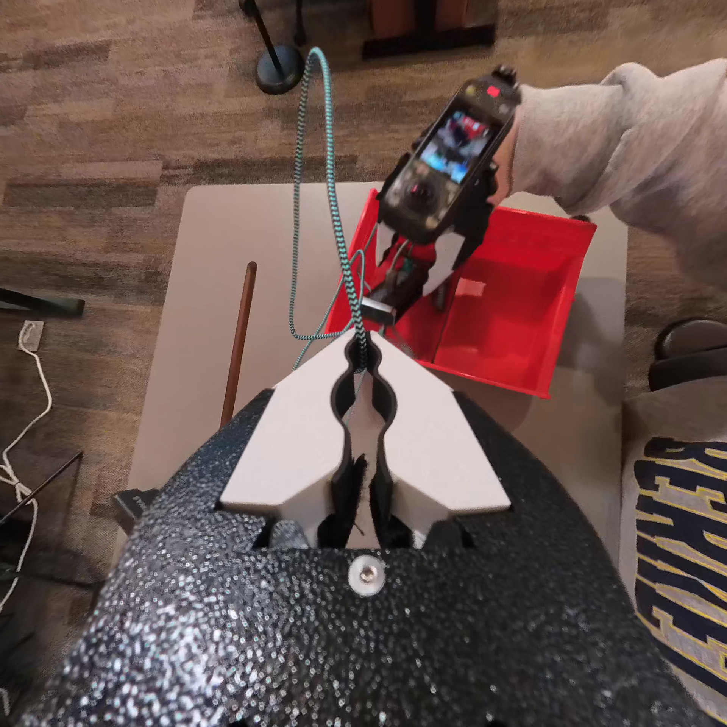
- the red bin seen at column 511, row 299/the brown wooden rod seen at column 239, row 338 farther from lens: the brown wooden rod
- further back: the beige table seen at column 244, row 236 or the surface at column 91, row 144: the surface at column 91, row 144
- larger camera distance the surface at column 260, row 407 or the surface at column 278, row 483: the surface at column 260, row 407
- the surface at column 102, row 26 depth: 173 centimetres
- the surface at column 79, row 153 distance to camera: 164 centimetres
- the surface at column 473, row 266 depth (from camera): 47 centimetres
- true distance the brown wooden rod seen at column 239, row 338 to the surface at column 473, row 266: 40 centimetres
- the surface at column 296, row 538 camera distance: 6 centimetres
